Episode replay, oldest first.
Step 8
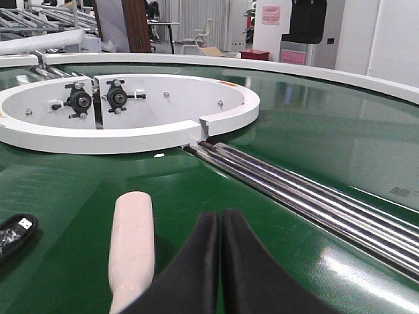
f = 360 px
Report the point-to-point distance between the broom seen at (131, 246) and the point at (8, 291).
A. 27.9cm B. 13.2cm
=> B
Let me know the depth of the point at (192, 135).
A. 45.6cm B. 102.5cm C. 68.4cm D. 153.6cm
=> C
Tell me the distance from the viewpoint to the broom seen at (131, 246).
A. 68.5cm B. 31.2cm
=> B
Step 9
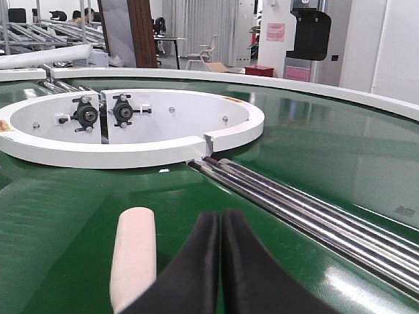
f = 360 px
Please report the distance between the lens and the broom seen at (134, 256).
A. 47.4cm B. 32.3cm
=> B
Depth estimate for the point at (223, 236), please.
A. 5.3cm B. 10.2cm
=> B
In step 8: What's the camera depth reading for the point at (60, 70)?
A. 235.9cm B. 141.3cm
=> B
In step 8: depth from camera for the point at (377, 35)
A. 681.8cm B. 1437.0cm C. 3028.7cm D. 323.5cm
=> D
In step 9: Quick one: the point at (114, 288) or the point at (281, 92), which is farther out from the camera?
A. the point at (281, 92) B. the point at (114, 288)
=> A
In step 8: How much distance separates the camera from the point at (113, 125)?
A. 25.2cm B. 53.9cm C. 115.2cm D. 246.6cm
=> C
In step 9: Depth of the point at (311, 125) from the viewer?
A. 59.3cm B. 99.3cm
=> B
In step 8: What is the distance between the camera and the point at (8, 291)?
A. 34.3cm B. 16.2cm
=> A
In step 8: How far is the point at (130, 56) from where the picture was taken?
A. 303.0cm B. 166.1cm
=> B
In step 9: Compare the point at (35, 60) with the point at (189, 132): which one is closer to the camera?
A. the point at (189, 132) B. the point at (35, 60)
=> A
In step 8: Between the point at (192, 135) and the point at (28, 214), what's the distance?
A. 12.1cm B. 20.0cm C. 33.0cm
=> C
